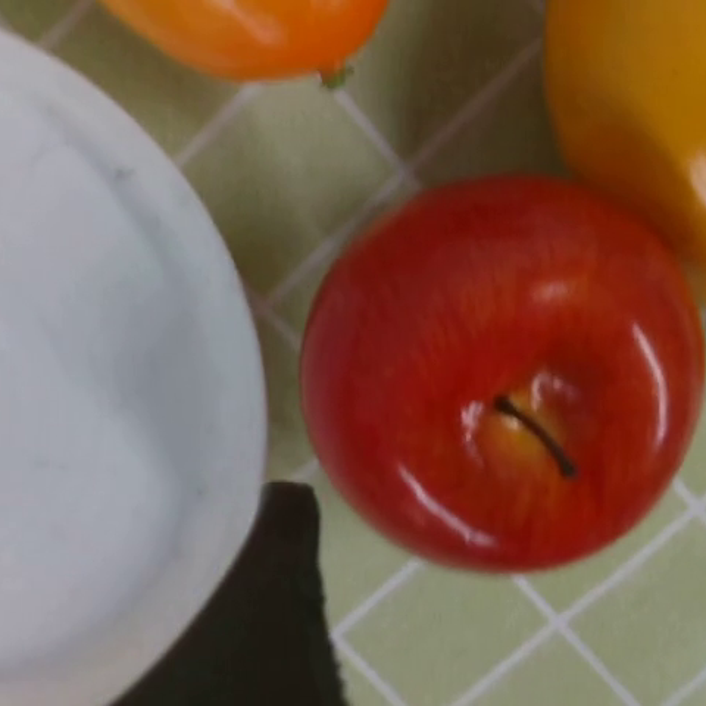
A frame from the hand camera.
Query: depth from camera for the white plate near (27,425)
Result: 0.230 meters.
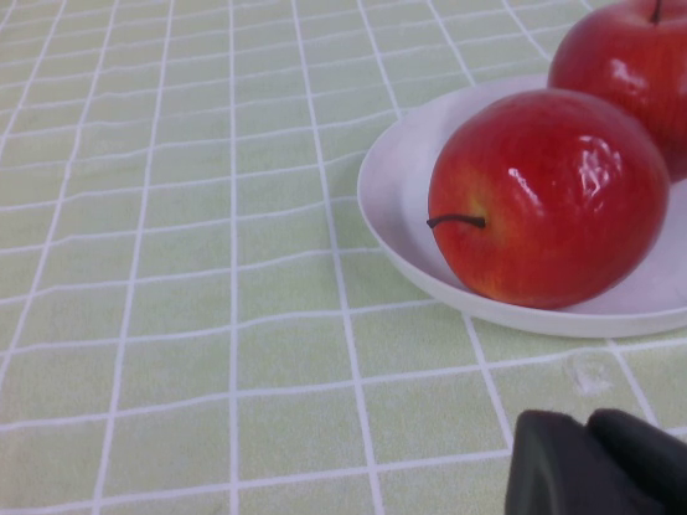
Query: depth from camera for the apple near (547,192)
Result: 0.250 meters.
